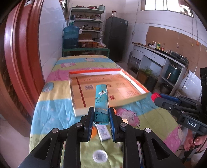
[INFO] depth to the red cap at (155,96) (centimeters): 14.3
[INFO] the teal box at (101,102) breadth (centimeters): 2.1
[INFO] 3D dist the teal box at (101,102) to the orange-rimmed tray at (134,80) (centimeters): 29.7
